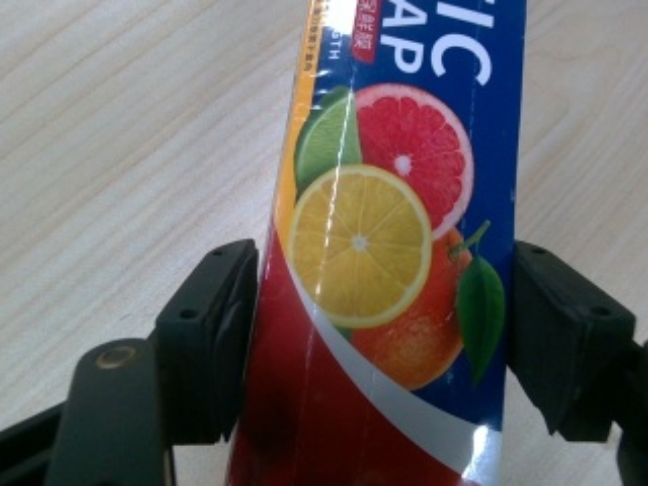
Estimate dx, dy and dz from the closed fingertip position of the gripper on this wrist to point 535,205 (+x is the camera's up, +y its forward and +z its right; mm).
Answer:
(20, 35, 60)

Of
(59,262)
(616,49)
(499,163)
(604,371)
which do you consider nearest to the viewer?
(604,371)

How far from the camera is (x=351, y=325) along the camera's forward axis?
0.079 metres

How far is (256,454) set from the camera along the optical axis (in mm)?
76

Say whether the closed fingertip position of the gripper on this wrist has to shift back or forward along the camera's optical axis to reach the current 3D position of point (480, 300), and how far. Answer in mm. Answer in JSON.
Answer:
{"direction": "back", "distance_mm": 32}

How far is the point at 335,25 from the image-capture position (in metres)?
0.090

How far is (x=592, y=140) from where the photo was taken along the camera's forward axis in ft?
0.503

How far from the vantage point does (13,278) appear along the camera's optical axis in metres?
0.134

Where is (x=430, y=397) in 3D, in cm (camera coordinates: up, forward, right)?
(-2.7, 7.7, 1.9)

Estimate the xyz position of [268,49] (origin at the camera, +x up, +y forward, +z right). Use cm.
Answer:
(6.7, 15.1, -1.9)

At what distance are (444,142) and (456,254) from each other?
22mm

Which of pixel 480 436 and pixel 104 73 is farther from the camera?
pixel 104 73

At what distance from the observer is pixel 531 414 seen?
137 millimetres

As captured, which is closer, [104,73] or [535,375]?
[535,375]

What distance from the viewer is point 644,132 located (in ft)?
0.509

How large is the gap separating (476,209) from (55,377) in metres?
0.127

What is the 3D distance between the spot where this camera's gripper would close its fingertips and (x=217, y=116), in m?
0.076

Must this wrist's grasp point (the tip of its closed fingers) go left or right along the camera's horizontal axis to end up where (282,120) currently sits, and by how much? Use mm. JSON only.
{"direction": "left", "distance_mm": 26}

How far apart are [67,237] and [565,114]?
172mm

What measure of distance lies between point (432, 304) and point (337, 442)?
0.029m

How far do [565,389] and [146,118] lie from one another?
0.454 feet

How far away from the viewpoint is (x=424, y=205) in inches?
3.28

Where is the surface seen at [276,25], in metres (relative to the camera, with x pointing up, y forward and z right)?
(0.076, 0.153, -0.016)

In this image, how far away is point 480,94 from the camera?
88mm

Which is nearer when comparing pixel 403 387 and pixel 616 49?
pixel 403 387

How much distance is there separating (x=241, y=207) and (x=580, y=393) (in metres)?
0.106

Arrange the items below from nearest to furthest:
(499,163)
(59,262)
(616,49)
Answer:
(499,163), (59,262), (616,49)
